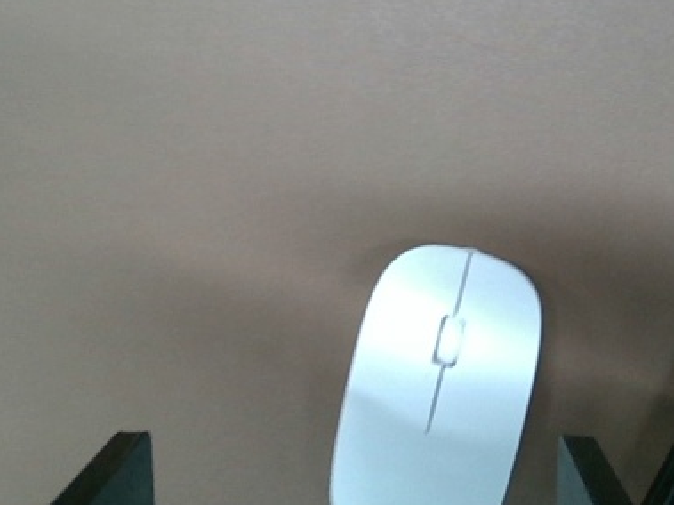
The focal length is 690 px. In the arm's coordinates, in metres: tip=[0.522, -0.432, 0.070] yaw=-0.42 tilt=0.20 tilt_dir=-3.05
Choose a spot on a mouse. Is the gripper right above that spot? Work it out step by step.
Mouse: at (436, 400)
Spot straight below the gripper: (401, 348)
Offset right in the picture ≈ 0.012 m
Offset up in the picture ≈ -0.017 m
Picture right, in the arm's axes = (cos(yaw), sin(yaw)) = (cos(-0.42), sin(-0.42)) = (0.913, -0.408)
Picture up, in the arm's axes = (-sin(yaw), cos(yaw)) = (0.408, 0.913)
Move = offset right × picture right + offset up × picture up = 0.012 × (0.913, -0.408) + (-0.017) × (0.408, 0.913) = (0.004, -0.020) m
New position = tip + move = (0.522, -0.432) + (0.004, -0.020) = (0.526, -0.452) m
Distance to move = √(0.004² + (-0.020)²) = 0.02040 m
Lined up (within 0.02 m)? 0.02040 ≥ 0.02, so no
